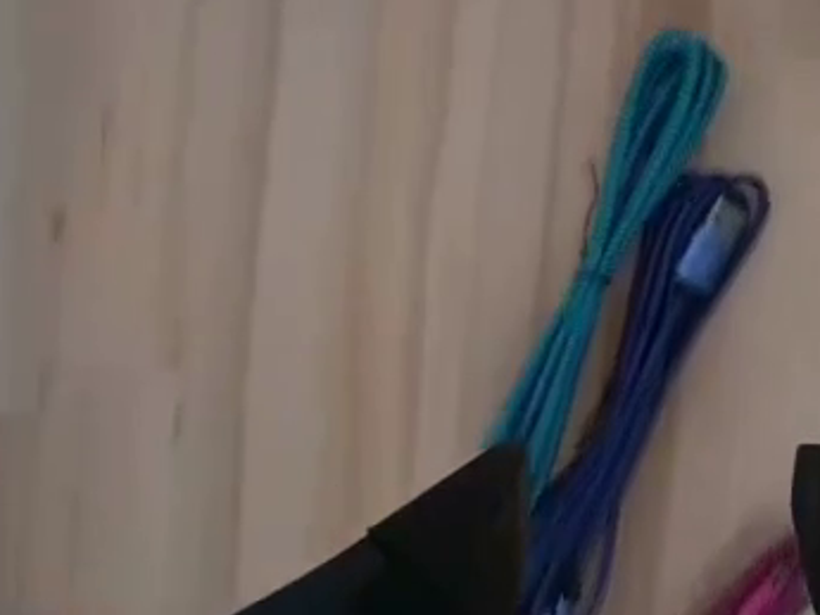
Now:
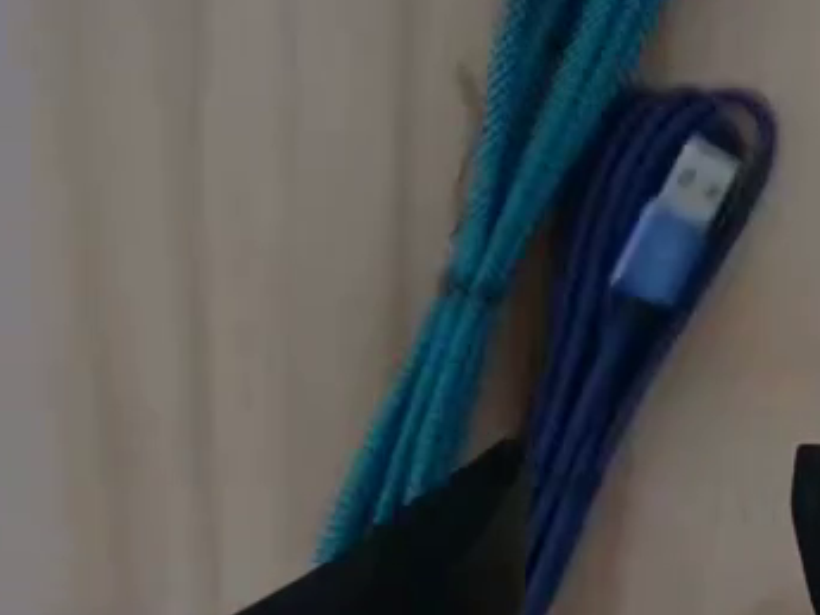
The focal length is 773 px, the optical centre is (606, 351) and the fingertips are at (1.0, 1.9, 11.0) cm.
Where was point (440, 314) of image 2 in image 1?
[577, 290]
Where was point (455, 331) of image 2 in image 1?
[585, 299]
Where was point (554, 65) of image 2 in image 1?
[645, 161]
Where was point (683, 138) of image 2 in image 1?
[714, 199]
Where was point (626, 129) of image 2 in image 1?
[681, 198]
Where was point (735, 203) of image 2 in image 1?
[746, 236]
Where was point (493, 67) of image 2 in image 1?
[610, 161]
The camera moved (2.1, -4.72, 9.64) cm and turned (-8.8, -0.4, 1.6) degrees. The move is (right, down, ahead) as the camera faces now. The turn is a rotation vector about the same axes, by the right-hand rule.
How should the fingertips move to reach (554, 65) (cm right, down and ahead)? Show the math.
In image 1: (645, 161)
Lens distortion: small
Without the rotation = (645, 161) rotated by (8.8, 0.4, -1.6) degrees = (645, 28)
Shift in x = 645 - 554 = 91 px
Pixels from centre = 645 - 606 = 39 px
Depth = (focal length · move right - pixels from centre · move ahead) / shift = (773 · 2.1 - 39 · 9.64) / 91 = (1623.3 - 375.96) / 91 = 1247.34 / 91 = 13.7 cm
Right of the camera = (x - centre x) · depth / focal length = (554 - 606) · 13.7 / 773 = -0.9 cm
Down from the camera = (y - centre y) · depth / focal length = (65 - 351) · 13.7 / 773 = -5.1 cm
Offset = (right, down, depth) - fingertips = (-0.9, -5.1, 13.7) - (1.0, 1.9, 11.0) = (-1.9, -7.0, 2.7) cm
Between the fingers? no
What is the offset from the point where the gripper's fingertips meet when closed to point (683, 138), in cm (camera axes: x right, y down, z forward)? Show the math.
In image 1: (714, 199)
Lens distortion: small
Without the rotation = (714, 199) rotated by (8.8, 0.4, -1.6) degrees = (718, 67)
Shift in y = 67 - 138 = -71 px
Pixels from centre = 67 - 351 = -284 px
Depth = (focal length · move down - pixels from centre · move ahead) / shift = (773 · (-4.72) - (-284) · 9.64) / (-71) = (-3648.56 - (-2737.76)) / (-71) = -910.8 / (-71) = 12.8 cm
Right of the camera = (x - centre x) · depth / focal length = (683 - 606) · 12.8 / 773 = 1.3 cm
Down from the camera = (y - centre y) · depth / focal length = (138 - 351) · 12.8 / 773 = -3.5 cm
Offset = (right, down, depth) - fingertips = (1.3, -3.5, 12.8) - (1.0, 1.9, 11.0) = (0.3, -5.4, 1.8) cm
Between the fingers? no
